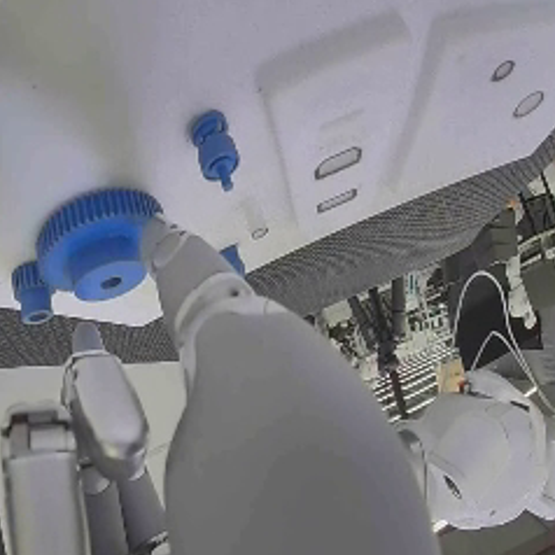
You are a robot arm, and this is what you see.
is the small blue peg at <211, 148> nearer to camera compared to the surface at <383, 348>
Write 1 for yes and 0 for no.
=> 1
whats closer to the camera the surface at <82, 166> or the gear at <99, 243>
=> surface at <82, 166>
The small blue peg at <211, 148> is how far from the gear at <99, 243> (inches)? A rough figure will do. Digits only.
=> 2
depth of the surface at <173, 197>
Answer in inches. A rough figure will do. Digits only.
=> 5
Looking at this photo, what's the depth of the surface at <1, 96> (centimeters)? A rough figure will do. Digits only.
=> 6
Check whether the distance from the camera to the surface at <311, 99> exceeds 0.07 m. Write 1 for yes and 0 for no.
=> 1
